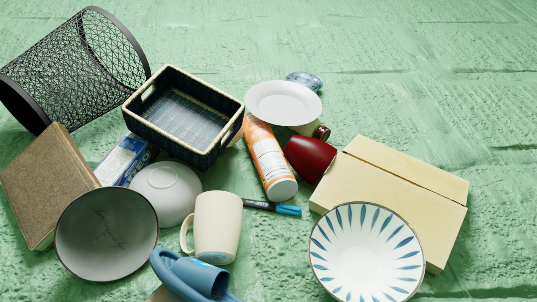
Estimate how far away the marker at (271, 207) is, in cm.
72.6
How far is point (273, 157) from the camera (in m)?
0.76
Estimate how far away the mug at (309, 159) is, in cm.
77.7
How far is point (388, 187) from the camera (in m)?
0.69
